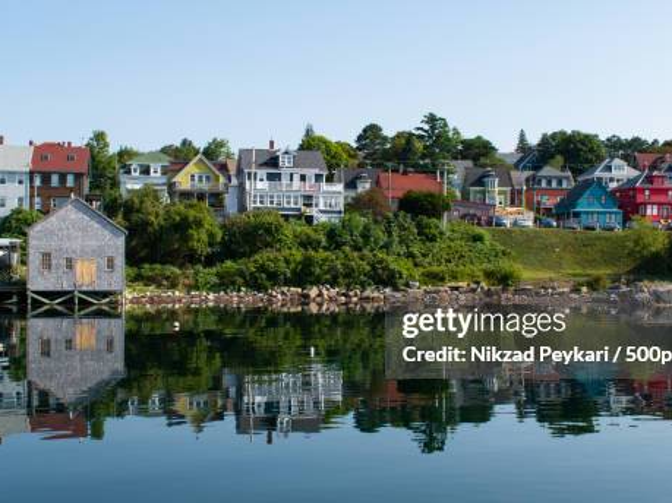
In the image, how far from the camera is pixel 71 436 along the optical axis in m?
22.0

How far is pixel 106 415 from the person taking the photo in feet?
79.7

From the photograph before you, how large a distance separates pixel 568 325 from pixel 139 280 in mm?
29887

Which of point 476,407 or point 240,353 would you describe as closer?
point 476,407

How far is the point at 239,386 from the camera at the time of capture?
2892cm

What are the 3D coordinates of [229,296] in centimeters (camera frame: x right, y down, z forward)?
(-720, 301, 6376)

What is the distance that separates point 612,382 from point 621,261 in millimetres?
51711

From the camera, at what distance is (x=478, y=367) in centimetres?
3412

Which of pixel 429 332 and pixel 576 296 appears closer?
pixel 429 332

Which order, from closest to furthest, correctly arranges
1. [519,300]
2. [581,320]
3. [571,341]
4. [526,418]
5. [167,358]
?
[526,418]
[167,358]
[571,341]
[581,320]
[519,300]

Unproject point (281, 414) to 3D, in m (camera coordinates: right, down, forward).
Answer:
(-1.41, 4.25, 24.70)

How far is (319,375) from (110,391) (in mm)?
7028

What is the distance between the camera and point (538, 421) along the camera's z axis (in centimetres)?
2437

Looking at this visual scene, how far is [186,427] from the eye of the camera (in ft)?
75.6

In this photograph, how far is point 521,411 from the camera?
2563 cm

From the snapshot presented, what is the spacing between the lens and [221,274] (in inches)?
2612

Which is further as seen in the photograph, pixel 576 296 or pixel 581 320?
pixel 576 296

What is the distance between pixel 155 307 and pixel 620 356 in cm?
3034

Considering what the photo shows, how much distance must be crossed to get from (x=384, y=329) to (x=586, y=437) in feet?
80.9

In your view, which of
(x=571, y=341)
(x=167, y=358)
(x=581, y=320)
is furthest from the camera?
(x=581, y=320)

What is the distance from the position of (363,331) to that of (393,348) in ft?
20.9

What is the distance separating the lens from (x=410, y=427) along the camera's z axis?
2334 centimetres

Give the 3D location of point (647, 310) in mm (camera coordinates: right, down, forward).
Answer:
(19613, 3732, 60465)
